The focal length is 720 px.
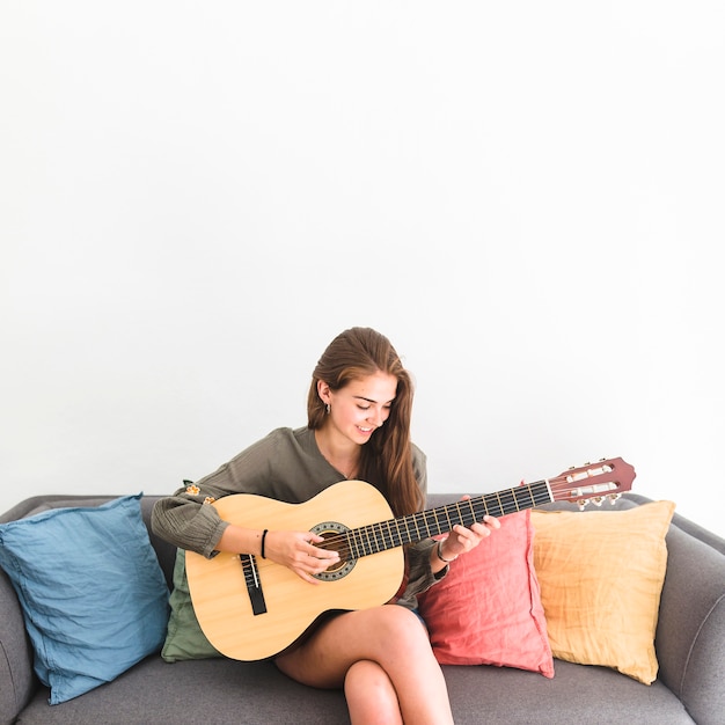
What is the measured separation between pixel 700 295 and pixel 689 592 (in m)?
1.07

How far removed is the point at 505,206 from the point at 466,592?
4.01 feet

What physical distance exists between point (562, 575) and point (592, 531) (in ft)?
0.49

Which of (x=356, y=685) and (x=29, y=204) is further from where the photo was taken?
(x=29, y=204)

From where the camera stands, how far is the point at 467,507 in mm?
1674

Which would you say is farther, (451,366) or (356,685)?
(451,366)

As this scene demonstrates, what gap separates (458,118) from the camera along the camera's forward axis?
7.69 ft

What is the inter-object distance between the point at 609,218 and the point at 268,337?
119 centimetres

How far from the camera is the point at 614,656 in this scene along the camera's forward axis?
1.81m

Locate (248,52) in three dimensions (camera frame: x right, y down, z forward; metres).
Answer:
(-0.36, -0.98, 2.29)

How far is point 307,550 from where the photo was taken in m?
1.67

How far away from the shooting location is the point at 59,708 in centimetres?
167

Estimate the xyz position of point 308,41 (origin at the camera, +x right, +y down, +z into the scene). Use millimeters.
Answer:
(-171, -1020, 2297)

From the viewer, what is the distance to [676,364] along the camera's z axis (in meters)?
2.43

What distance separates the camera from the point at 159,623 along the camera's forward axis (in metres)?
1.94

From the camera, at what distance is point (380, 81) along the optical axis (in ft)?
7.63

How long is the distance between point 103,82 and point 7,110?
314 millimetres

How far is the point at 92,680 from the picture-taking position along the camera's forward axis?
5.72 feet

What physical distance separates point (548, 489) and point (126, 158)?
1648mm

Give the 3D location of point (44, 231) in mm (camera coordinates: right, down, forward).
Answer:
(-1015, -420, 2311)

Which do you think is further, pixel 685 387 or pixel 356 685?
pixel 685 387
